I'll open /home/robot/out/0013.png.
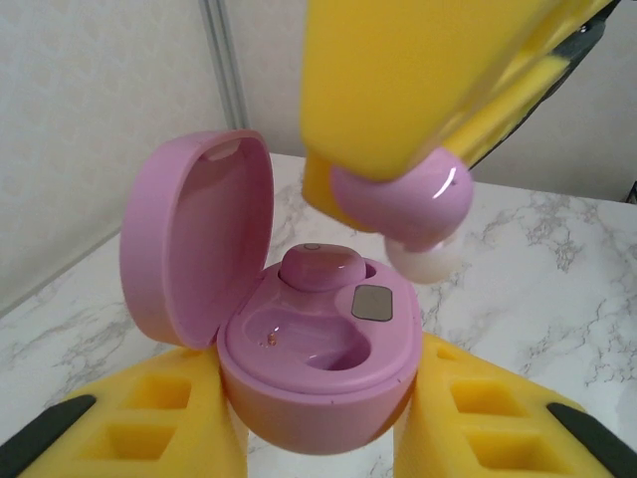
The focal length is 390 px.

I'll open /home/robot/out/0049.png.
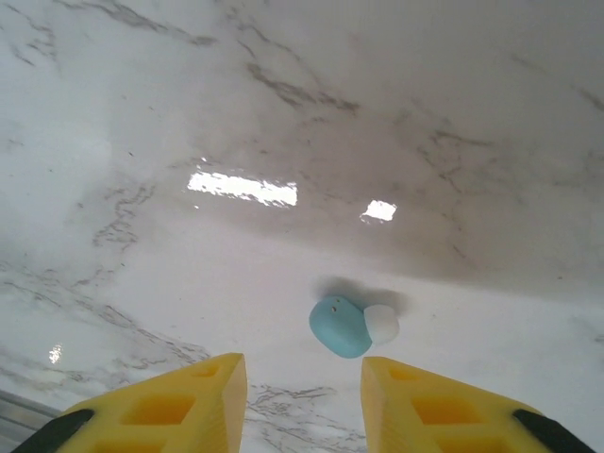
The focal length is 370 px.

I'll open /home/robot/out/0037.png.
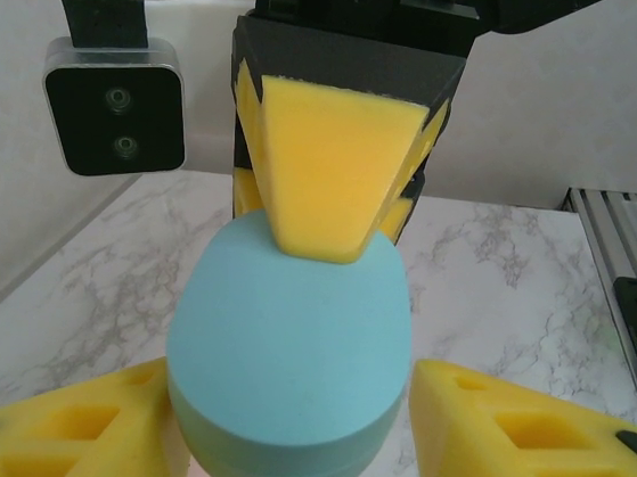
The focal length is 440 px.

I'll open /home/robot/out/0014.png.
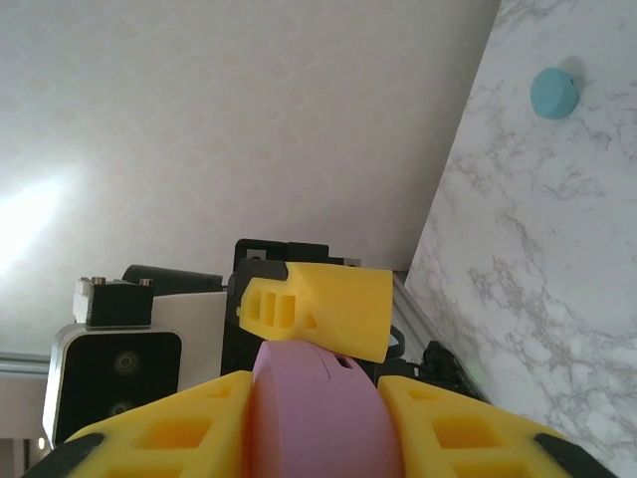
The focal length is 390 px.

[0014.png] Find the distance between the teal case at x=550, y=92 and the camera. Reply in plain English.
The camera is separated from the teal case at x=550, y=92 by 42.7 cm.
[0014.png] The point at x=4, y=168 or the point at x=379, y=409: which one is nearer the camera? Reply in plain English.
Comparing how far the point at x=4, y=168 and the point at x=379, y=409 are from the camera, the nearer is the point at x=379, y=409.
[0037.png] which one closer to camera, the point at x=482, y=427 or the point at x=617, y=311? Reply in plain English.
When the point at x=482, y=427 and the point at x=617, y=311 are compared by distance to the camera, the closer is the point at x=482, y=427.
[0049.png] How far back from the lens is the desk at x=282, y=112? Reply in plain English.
The z-distance from the camera to the desk at x=282, y=112 is 9.6 cm.
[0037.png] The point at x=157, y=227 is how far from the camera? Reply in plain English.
The point at x=157, y=227 has a depth from the camera of 65.0 cm.
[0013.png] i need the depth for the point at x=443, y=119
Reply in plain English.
Looking through the camera, the point at x=443, y=119 is about 4.5 cm away.
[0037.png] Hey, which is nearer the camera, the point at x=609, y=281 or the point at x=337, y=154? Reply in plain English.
Of the point at x=337, y=154 and the point at x=609, y=281, the one nearer the lens is the point at x=337, y=154.
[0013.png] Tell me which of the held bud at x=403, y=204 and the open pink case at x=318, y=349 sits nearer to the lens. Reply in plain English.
Weighing the held bud at x=403, y=204 against the open pink case at x=318, y=349 for camera distance, the nearer is the held bud.
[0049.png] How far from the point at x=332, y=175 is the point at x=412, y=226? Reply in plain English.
The point at x=412, y=226 and the point at x=332, y=175 sit about 2.6 cm from each other.
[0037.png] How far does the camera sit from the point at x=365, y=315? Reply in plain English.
The z-distance from the camera to the point at x=365, y=315 is 7.4 cm.
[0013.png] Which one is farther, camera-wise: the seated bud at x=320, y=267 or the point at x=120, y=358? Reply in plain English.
Of the seated bud at x=320, y=267 and the point at x=120, y=358, the one farther from the camera is the point at x=120, y=358.
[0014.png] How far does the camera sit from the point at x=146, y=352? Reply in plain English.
Relative to the camera, the point at x=146, y=352 sits at a depth of 14.7 cm.
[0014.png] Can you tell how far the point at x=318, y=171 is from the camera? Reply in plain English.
Along the camera's viewing axis, the point at x=318, y=171 is 69.3 cm out.
